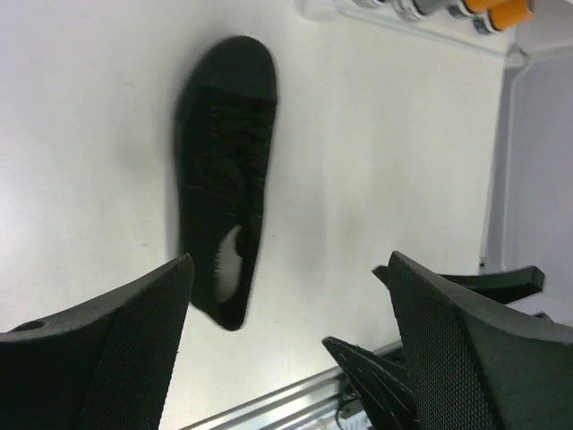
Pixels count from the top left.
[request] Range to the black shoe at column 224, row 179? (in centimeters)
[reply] Maybe 29.8 centimeters.
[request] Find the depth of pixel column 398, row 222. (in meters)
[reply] It's 0.488 meters away.
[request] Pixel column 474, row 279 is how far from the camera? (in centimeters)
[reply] The camera is 27.4 centimeters from pixel column 474, row 279.
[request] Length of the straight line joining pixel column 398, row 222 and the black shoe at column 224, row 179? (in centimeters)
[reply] Straight line: 28.3 centimeters.
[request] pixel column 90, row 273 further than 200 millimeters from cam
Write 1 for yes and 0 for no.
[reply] 1
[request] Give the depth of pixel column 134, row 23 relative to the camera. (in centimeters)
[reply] 27.7 centimeters from the camera.
